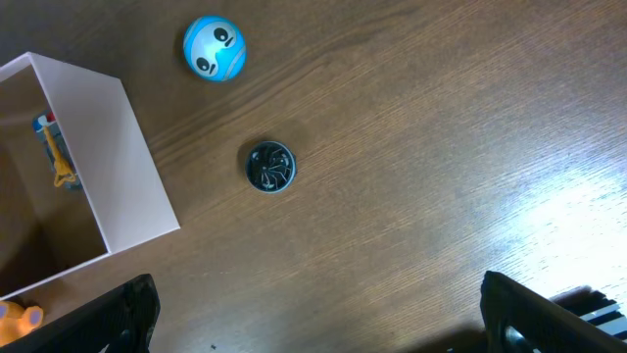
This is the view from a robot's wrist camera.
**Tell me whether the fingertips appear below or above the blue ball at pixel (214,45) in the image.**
Below.

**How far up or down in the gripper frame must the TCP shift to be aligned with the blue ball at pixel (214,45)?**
Up by 2.3 inches.

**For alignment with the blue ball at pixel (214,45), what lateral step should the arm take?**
Left by 3.5 inches.

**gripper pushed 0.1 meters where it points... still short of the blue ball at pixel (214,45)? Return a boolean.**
True

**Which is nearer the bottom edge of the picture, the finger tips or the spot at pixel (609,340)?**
The spot at pixel (609,340).

